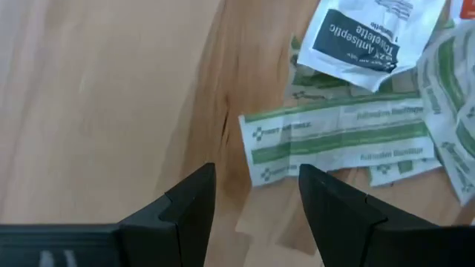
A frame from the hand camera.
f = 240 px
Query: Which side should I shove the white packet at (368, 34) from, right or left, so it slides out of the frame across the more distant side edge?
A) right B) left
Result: A)
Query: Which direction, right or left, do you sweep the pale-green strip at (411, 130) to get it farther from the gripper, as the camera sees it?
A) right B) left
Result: A)
